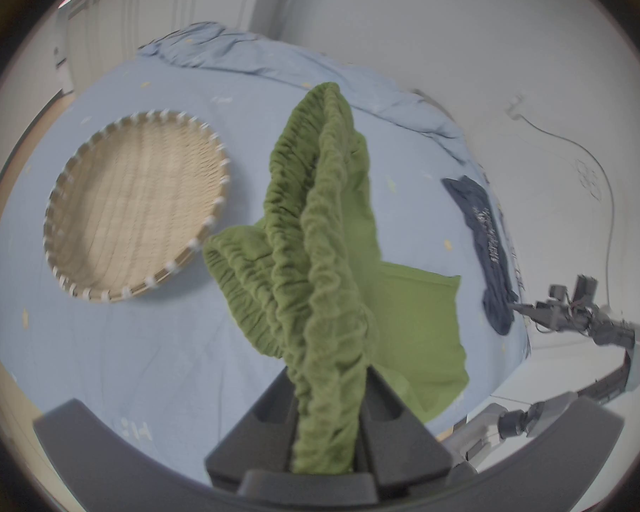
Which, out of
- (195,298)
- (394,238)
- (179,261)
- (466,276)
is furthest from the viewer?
(466,276)

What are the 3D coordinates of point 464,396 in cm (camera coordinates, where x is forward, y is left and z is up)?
(29.7, -35.4, -34.7)

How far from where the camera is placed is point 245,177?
0.926 ft

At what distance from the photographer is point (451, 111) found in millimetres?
1140

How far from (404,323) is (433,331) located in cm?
8.0

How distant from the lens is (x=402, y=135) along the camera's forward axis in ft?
1.813

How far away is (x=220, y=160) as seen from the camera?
19.9 centimetres

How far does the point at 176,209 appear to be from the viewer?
0.224 meters

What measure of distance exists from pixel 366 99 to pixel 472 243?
612 millimetres

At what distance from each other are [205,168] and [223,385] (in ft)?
0.971

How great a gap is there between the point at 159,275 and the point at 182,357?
110 mm

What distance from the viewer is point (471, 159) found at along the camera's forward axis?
0.803 metres

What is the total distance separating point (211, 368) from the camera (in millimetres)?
185

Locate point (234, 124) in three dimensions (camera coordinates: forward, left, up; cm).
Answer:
(31.1, 18.0, 27.4)

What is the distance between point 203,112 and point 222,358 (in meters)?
0.472

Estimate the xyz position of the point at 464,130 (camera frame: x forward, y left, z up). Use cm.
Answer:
(100.2, -112.3, 99.3)

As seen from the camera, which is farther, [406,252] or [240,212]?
[406,252]

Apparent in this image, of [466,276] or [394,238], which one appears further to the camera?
[466,276]

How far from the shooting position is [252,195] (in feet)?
0.908

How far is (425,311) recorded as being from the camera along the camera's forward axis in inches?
12.27

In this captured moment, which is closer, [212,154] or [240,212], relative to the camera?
[212,154]

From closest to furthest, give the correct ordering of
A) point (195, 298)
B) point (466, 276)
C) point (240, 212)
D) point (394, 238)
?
1. point (195, 298)
2. point (240, 212)
3. point (394, 238)
4. point (466, 276)

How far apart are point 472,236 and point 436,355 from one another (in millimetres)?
459
